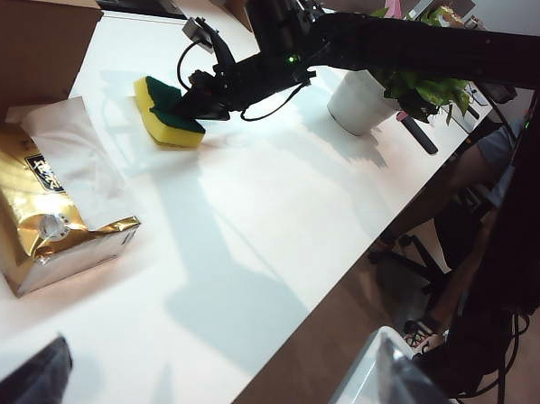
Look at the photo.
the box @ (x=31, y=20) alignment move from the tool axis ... Left 16cm, up 4cm.
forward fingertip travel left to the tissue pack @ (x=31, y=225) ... 19cm.
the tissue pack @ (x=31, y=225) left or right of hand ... Left.
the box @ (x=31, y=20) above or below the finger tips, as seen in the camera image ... Above.
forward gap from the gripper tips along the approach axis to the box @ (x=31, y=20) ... 25cm.
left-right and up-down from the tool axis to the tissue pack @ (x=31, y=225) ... Left 17cm, down 10cm.
